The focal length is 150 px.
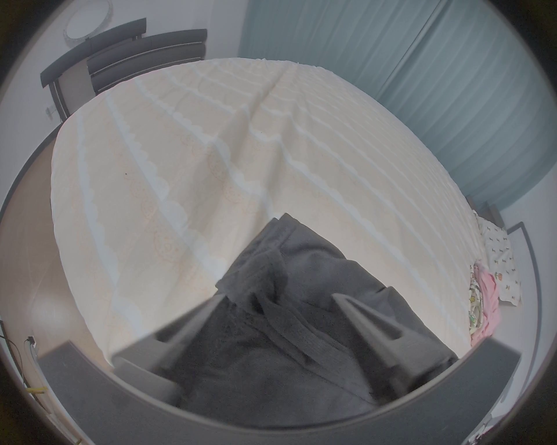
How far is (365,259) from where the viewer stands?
0.153 metres

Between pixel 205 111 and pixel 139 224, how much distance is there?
195 mm

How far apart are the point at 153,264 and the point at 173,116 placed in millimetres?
217

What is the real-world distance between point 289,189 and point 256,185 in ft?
0.119

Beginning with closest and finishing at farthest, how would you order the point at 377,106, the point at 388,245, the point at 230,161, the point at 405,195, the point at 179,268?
1. the point at 179,268
2. the point at 230,161
3. the point at 388,245
4. the point at 405,195
5. the point at 377,106

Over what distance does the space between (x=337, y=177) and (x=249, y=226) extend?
14.2cm

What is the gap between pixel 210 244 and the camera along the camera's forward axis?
116 millimetres

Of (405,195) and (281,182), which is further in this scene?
(405,195)

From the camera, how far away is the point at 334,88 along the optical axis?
1.574 ft

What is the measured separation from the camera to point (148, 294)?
8.4 cm

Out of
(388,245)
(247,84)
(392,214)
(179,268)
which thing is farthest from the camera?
(247,84)

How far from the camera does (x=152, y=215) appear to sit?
0.364 ft

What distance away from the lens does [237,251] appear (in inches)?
4.70

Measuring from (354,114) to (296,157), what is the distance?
36.5 cm

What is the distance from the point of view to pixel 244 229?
5.07 inches

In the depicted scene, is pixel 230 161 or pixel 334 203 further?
pixel 334 203

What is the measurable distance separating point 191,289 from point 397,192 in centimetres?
34.1

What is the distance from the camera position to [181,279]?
0.319 ft

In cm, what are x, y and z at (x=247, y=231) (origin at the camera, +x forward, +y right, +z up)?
(12.9, -2.6, -0.7)

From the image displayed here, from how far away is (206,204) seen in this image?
12.3 cm

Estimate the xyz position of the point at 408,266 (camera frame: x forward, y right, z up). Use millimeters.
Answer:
(169, 186, -63)

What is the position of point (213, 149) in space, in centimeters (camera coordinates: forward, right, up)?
(13.4, -6.4, 7.3)

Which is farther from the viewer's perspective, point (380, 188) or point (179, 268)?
point (380, 188)
